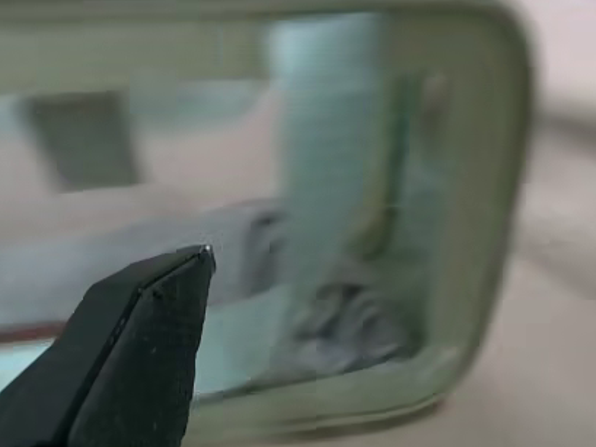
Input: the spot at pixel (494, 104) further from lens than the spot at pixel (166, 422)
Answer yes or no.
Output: Yes
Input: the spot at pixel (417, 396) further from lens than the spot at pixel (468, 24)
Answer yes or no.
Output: Yes
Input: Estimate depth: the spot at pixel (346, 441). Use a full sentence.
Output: Along the camera's viewing axis, the spot at pixel (346, 441) is 20.2 cm out.
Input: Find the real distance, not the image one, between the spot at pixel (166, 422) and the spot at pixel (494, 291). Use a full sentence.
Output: The spot at pixel (494, 291) lies at a distance from the spot at pixel (166, 422) of about 14.2 cm.
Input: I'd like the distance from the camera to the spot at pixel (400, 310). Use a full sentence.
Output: Relative to the camera, the spot at pixel (400, 310) sits at a depth of 21.4 cm.
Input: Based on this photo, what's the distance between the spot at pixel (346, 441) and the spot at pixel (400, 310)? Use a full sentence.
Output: The actual distance between the spot at pixel (346, 441) and the spot at pixel (400, 310) is close to 5.1 cm.
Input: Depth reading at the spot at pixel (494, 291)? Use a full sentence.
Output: The camera depth at the spot at pixel (494, 291) is 19.3 cm.
